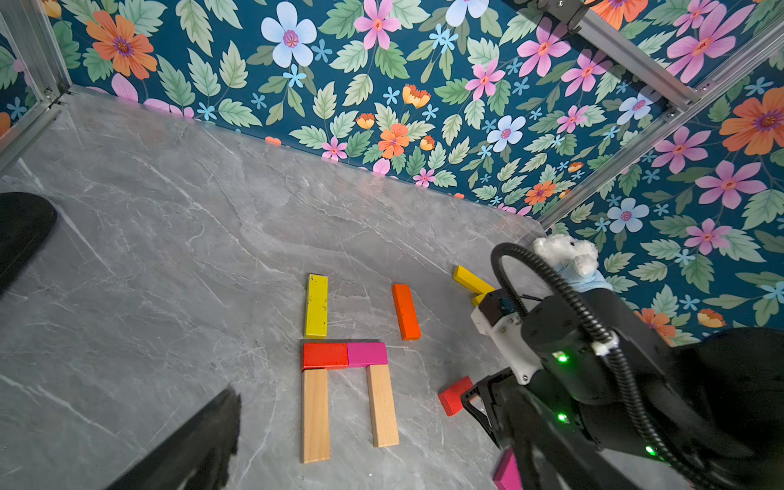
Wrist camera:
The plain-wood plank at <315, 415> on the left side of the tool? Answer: Yes.
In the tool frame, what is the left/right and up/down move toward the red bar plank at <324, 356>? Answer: Left 71mm, down 195mm.
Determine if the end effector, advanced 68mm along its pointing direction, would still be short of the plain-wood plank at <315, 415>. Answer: Yes.
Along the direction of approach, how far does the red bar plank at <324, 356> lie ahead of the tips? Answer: Roughly 199mm.
